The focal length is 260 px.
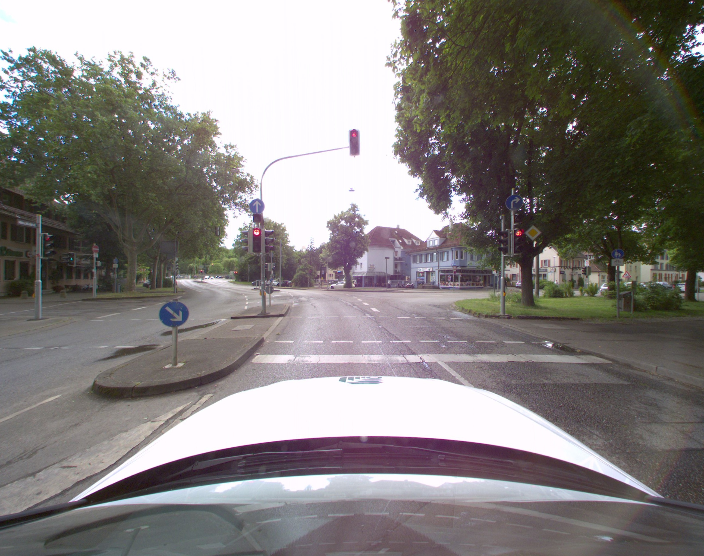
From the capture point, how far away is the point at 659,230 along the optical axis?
15.6 m

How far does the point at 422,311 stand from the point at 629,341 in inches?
273

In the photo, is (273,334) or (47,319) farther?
(47,319)

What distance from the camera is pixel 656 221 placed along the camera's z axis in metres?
17.7

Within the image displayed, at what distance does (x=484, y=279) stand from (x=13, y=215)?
55.2 m

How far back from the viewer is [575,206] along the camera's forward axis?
11524mm

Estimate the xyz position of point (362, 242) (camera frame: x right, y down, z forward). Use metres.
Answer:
(0.70, -4.38, 34.02)

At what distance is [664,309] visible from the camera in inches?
541

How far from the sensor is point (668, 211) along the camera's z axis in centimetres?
1432

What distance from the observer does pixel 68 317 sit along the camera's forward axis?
11.4 metres

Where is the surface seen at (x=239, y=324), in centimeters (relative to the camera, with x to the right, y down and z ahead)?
(-394, 158, 881)

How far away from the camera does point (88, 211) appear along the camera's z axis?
77.2 feet

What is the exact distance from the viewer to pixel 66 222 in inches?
991

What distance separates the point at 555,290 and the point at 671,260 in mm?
8146

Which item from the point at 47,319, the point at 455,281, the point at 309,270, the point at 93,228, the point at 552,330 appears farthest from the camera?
the point at 455,281

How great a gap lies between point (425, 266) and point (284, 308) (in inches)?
1659

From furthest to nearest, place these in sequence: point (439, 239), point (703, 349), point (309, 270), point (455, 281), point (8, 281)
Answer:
point (439, 239) → point (455, 281) → point (309, 270) → point (8, 281) → point (703, 349)

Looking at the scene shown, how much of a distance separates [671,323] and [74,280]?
48365 mm

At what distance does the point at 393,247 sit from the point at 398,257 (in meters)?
2.99

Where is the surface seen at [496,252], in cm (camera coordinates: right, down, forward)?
(745, -124, 1409)

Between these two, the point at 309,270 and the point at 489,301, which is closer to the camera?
the point at 489,301

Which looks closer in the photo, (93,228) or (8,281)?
(8,281)

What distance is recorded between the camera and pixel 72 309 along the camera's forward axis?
14.7 meters
